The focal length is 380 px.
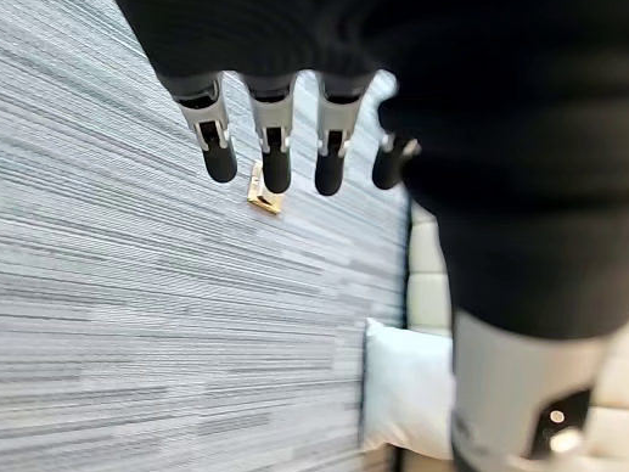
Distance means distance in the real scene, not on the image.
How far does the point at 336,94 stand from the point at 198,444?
0.792 meters

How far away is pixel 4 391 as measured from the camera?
513 mm

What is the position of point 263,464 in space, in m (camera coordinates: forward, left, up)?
(0.852, 0.117, -0.518)

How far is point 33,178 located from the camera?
0.544 m

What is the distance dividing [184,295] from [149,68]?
1.307 feet

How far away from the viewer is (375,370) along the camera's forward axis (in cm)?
120.2

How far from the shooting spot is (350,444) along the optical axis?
110.3 centimetres

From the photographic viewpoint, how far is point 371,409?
3.889 feet

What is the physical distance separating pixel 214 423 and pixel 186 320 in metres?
0.226

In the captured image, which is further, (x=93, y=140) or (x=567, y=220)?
(x=93, y=140)

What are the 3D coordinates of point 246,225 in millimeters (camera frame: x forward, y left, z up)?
(827, 148, 21)

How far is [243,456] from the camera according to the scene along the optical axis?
0.811 m

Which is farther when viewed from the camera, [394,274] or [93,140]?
[394,274]

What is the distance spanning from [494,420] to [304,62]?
82mm

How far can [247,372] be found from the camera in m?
0.822

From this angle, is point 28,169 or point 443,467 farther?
point 443,467

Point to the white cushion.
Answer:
[406, 391]

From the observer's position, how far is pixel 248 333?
82.7cm
